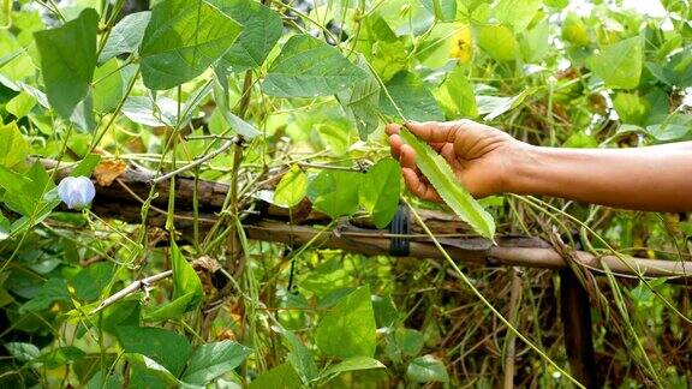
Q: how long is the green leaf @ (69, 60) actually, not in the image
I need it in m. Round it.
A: 0.1 metres.
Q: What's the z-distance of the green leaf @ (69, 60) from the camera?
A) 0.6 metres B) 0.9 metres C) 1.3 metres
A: C
